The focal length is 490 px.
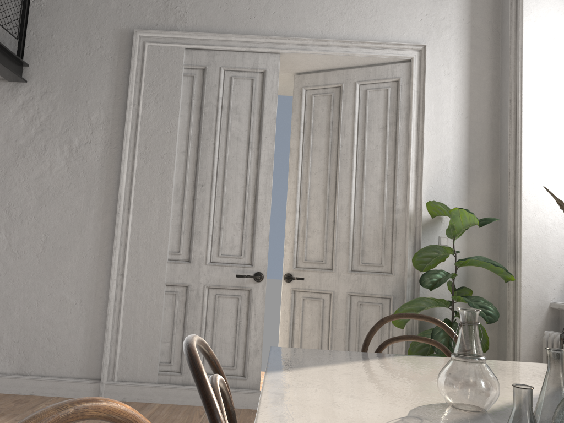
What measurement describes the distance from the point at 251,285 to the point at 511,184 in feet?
6.84

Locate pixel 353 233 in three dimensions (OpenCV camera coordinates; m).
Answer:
(0.59, 0.14, 4.02)

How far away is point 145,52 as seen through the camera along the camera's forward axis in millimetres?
3991

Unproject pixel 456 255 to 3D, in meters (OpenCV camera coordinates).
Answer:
(1.36, 0.31, 3.80)

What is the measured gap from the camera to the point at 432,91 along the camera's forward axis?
3.95m

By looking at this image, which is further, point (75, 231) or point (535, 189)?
point (75, 231)

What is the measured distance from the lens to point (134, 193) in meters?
3.88

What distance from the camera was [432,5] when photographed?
4025 mm

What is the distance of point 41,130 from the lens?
12.9 feet

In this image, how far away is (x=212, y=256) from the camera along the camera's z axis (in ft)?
12.7

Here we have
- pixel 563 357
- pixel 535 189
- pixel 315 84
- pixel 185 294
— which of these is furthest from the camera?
pixel 315 84

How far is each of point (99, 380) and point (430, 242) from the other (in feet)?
9.03

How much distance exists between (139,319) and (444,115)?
114 inches

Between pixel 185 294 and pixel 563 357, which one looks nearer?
pixel 563 357

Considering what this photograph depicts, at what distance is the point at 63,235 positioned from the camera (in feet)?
12.6

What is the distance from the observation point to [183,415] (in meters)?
3.44

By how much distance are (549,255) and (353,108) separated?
188cm

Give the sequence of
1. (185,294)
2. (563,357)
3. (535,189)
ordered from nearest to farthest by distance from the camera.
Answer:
(563,357), (535,189), (185,294)

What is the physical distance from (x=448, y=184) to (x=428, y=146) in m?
0.34

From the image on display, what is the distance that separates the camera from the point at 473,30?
13.1 ft

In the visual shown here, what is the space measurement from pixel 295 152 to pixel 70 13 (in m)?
2.20

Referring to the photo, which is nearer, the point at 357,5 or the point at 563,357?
the point at 563,357

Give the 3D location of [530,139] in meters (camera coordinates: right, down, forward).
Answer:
(1.79, -0.55, 3.52)
